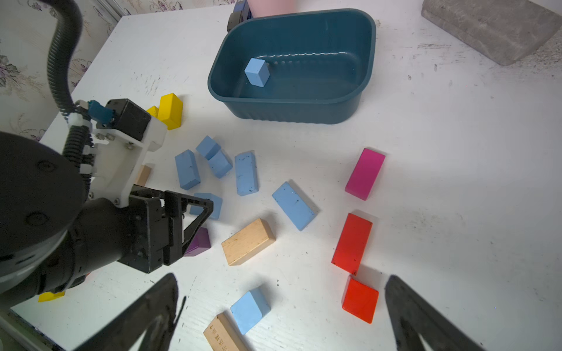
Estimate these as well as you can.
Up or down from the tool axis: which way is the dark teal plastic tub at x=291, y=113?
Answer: up
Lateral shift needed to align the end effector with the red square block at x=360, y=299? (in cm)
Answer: 3 cm to the right
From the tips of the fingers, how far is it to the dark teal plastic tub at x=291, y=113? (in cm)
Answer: 24 cm
